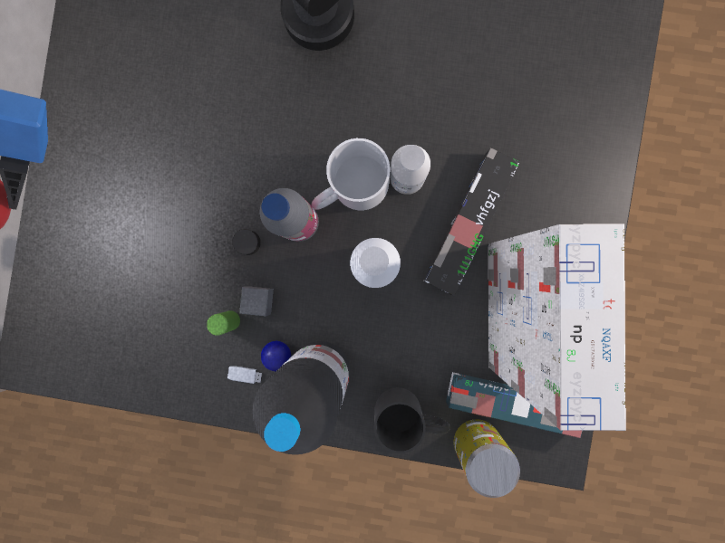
* **line length the bottle at x=288, y=214 to the cylinder at x=223, y=322 (centimeters):** 19.3
* **dist the mug at x=355, y=176 to the can at x=486, y=459 (centimeters):** 42.0
* **front-most of the cylinder at x=223, y=322, the spot at x=561, y=263:** spot at x=561, y=263
* **the can at x=486, y=459-the mug at x=355, y=176 closer to camera:** can
* **the spot at x=679, y=332 distance from the spot at x=159, y=535 (centimeters):** 169.2
* **the bottle at x=288, y=214 camera distance (centimeters):** 63.8
* **lens-to-spot at x=159, y=535 distance (centimeters):** 168.2
